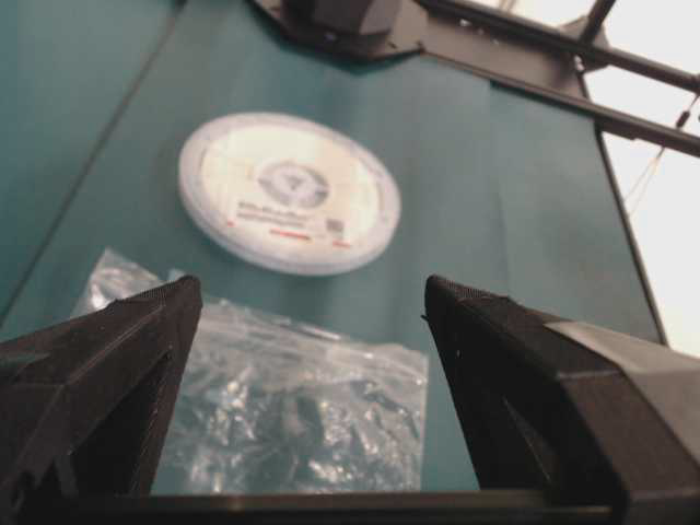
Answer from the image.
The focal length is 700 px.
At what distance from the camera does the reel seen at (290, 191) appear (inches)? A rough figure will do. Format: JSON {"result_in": 21}
